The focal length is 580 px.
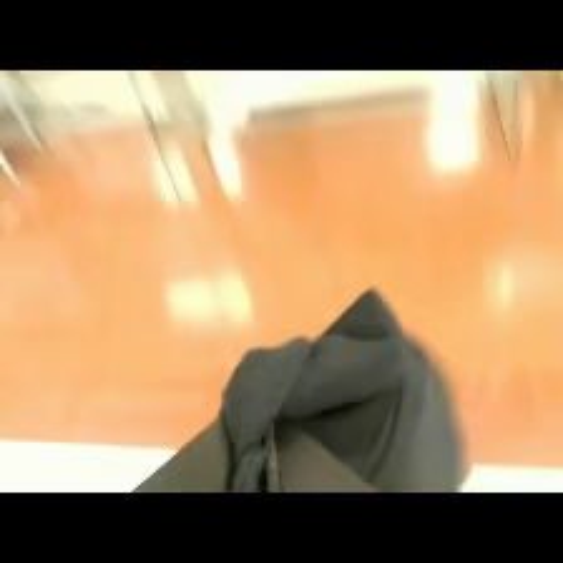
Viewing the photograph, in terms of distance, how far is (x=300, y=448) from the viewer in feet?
0.537

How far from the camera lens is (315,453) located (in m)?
0.152
